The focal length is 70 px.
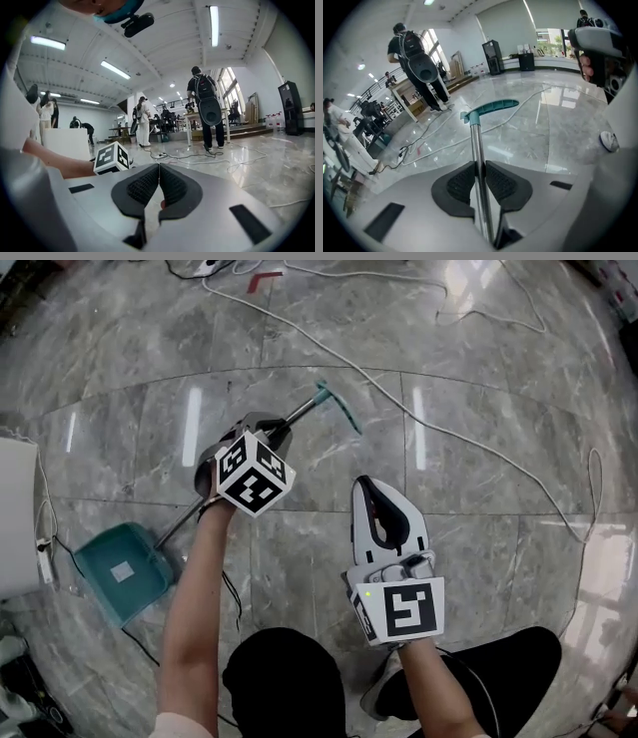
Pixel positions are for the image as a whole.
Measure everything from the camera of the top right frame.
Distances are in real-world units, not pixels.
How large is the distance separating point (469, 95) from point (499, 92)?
1.656 feet

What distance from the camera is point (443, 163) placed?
0.371m

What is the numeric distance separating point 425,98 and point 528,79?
1.669 m

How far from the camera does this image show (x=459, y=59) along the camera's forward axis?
2647 millimetres

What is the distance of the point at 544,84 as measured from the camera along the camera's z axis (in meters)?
0.719

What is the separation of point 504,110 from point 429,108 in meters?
1.751

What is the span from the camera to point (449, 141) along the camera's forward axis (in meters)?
0.498

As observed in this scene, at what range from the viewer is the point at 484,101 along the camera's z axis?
31.35 inches

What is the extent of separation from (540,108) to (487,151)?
18.99 inches

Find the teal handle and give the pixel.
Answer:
(493, 106)

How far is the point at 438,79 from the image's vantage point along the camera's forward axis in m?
1.009

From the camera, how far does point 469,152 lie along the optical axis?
387mm

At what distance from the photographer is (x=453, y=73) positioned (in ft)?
10.448

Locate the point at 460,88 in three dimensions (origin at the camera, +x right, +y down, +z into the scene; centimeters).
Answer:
(-58.2, -105.9, 199.8)

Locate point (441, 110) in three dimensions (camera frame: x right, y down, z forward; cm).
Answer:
(-56.5, -21.2, 98.9)

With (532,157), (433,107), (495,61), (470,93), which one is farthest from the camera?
(495,61)

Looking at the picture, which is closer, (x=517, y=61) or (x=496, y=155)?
(x=496, y=155)

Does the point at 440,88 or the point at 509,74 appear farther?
the point at 509,74
